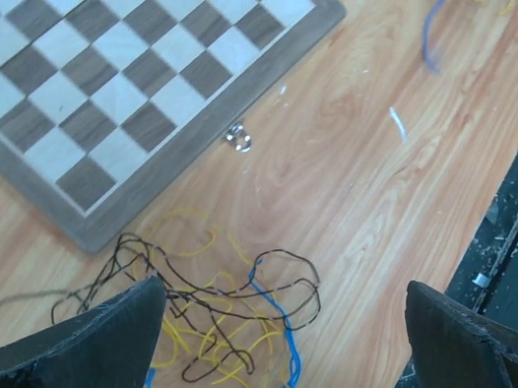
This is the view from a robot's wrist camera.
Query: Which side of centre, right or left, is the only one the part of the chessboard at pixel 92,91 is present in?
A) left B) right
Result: A
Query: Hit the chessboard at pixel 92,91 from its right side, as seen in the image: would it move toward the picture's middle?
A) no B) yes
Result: A
